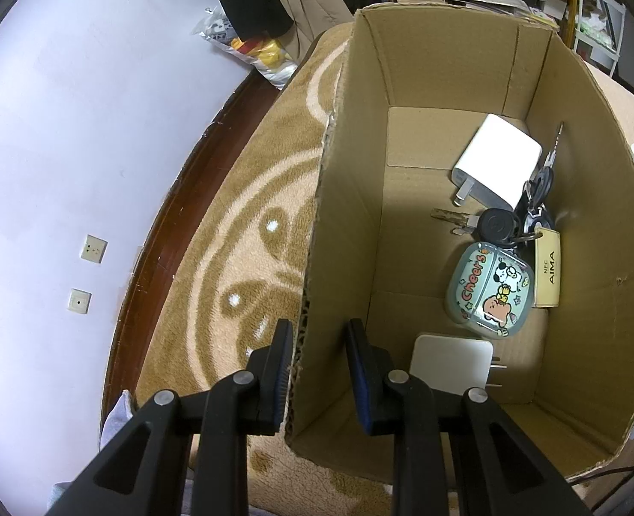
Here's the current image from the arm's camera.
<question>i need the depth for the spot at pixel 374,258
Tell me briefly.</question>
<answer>0.175 m from the camera.</answer>
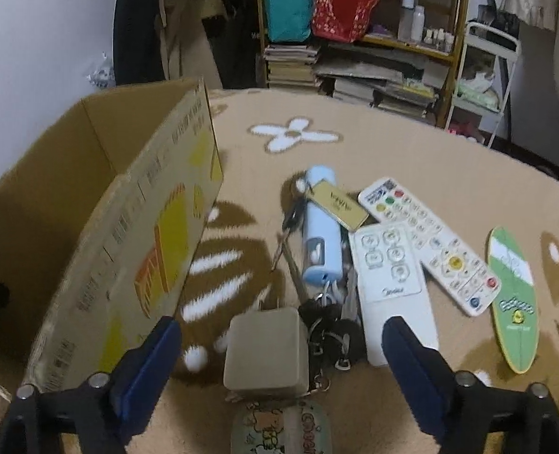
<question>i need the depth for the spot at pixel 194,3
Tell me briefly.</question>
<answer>0.748 m from the camera.</answer>
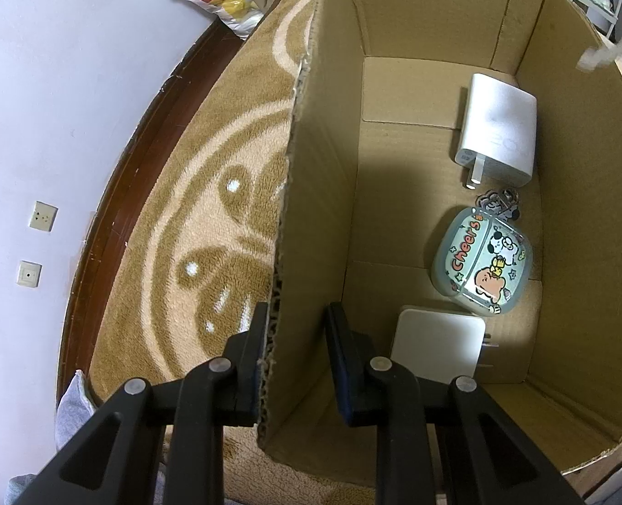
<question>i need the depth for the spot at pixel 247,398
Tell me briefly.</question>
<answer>0.069 m from the camera.</answer>
